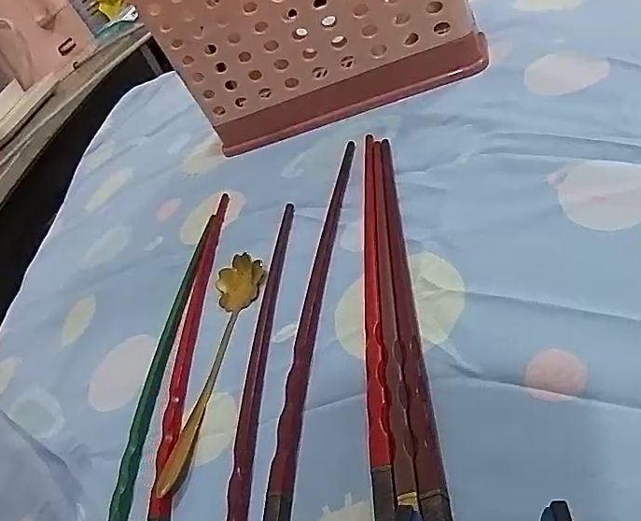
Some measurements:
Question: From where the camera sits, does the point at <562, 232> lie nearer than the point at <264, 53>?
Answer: Yep.

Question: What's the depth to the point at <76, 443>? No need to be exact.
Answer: Around 27 cm.

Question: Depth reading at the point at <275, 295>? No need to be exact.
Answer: Around 26 cm.

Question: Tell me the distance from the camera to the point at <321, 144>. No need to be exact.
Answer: Around 34 cm.

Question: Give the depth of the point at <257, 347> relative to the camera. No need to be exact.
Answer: Around 24 cm.

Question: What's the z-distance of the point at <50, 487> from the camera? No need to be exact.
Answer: Around 26 cm.

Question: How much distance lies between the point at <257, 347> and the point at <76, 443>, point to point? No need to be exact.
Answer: Around 12 cm.

